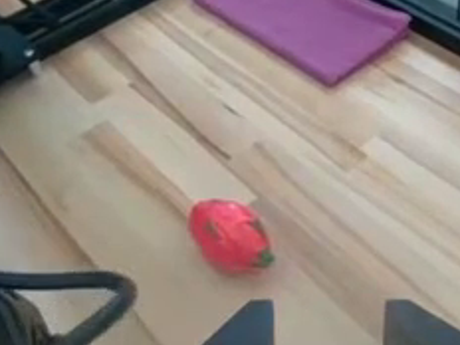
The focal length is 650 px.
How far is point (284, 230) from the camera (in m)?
0.51
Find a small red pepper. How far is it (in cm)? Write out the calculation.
Location: (227, 229)
Opposite edges: (211, 200), (247, 271)
Size in the image = √((247 - 211)² + (271 - 200)²) = 80 px
Physical size ≈ 5.8 cm
Distance = focal length · physical size / size in the image = 650 · 5.8 / 80 = 47.1 cm
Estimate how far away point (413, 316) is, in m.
0.10
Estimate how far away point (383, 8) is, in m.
0.65
